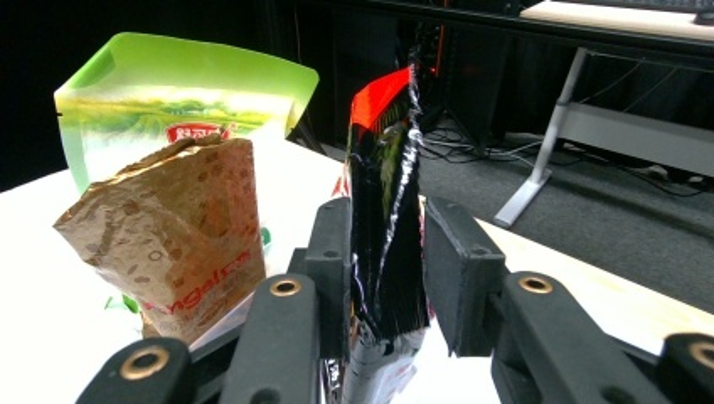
Tell me the distance between point [541, 83] and point [455, 51].
A) 1.5 ft
B) 0.8 ft
Answer: A)
Tell me the distance between point [145, 180] and point [335, 137].
A) 2.6 ft
B) 5.4 ft
Answer: B)
Tell me the distance between point [659, 31] and point [578, 207].
A) 1.4 ft
B) 2.8 ft
Answer: B)
Compute the depth of point [145, 180] in camera coordinates.
A) 2.3 ft
B) 1.4 ft
C) 0.8 ft
D) 0.5 ft
Answer: D)
What distance is point [335, 137] from the camera at?
A) 3.8 ft
B) 5.8 ft
Answer: B)
